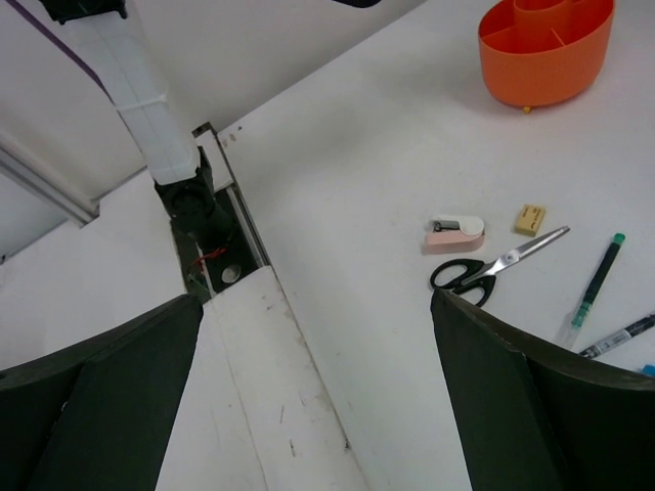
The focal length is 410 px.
[request] Estimate the camera's range to the surface at x=26, y=472.
[reply] 6.6 cm
[request] Estimate the camera's range to the surface at x=69, y=211.
[reply] 77.1 cm
[request] Estimate the camera's range to the surface at x=9, y=112.
[reply] 68.1 cm
[request] Estimate the camera's range to the surface at x=138, y=38.
[reply] 37.6 cm
